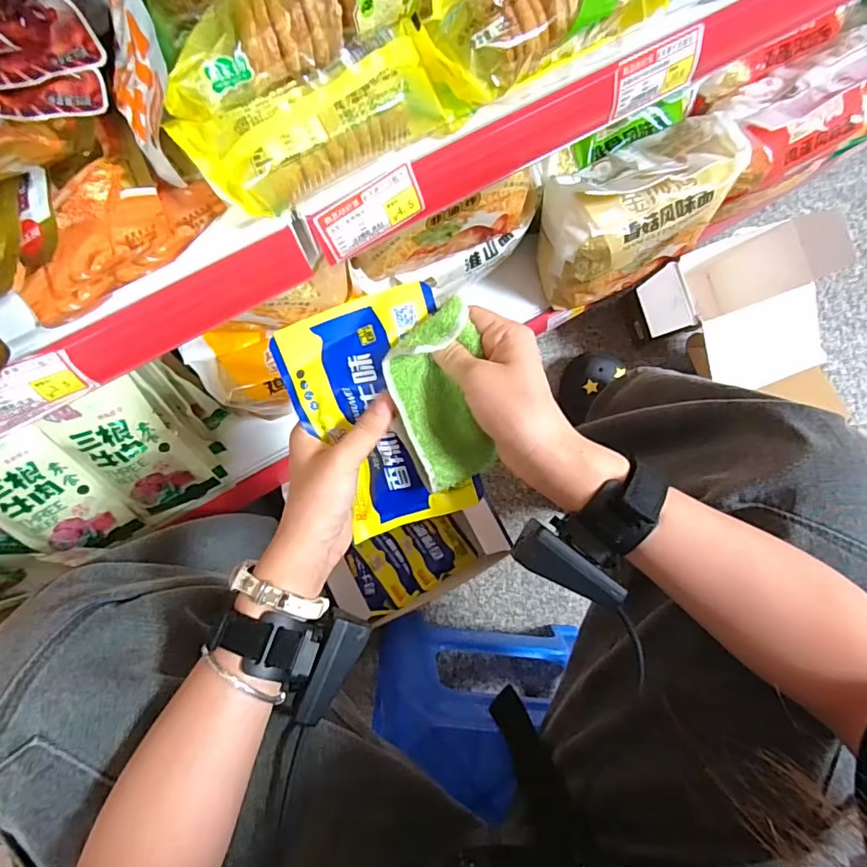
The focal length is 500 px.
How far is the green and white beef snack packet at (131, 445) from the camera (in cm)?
57.9
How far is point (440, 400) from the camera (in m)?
0.310
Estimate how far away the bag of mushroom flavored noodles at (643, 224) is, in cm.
60.6
